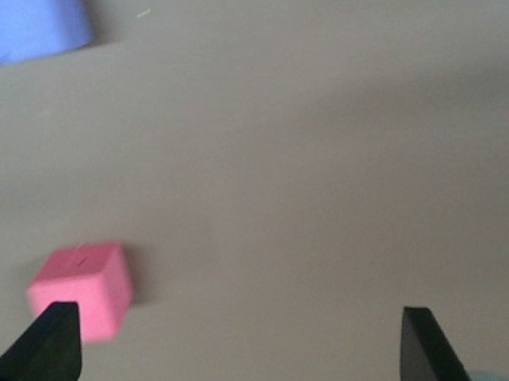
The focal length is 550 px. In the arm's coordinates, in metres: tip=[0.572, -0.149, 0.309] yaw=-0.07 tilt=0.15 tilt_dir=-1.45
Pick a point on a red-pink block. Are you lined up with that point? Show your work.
Red-pink block: pixel (83, 288)
Spot straight below the gripper: (252, 118)
Error right in the picture ≈ -0.141 m
Error up in the picture ≈ -0.126 m
Picture right, in the arm's axes = (cos(yaw), sin(yaw)) = (cos(-0.07), sin(-0.07)) = (0.998, -0.070)
Picture up, in the arm's axes = (-sin(yaw), cos(yaw)) = (0.070, 0.998)
Move = error right × picture right + error up × picture up = -0.141 × (0.998, -0.070) + (-0.126) × (0.070, 0.998) = (-0.150, -0.116) m
Target = tip + move = (0.572, -0.149) + (-0.150, -0.116) = (0.422, -0.265) m
Length of the move = √((-0.150)² + (-0.116)²) = 0.190 m
Lined up (within 0.02 m)? 0.190 ≥ 0.02, so no
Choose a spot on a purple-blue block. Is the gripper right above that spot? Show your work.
Purple-blue block: pixel (27, 16)
Spot straight below the gripper: (252, 118)
Error right in the picture ≈ -0.155 m
Error up in the picture ≈ 0.092 m
Picture right, in the arm's axes = (cos(yaw), sin(yaw)) = (cos(-0.07), sin(-0.07)) = (0.998, -0.070)
Picture up, in the arm's axes = (-sin(yaw), cos(yaw)) = (0.070, 0.998)
Move = error right × picture right + error up × picture up = -0.155 × (0.998, -0.070) + 0.092 × (0.070, 0.998) = (-0.148, 0.103) m
Target = tip + move = (0.572, -0.149) + (-0.148, 0.103) = (0.424, -0.046) m
Length of the move = √((-0.148)² + 0.103²) = 0.180 m
Lined up (within 0.02 m)? 0.180 ≥ 0.02, so no
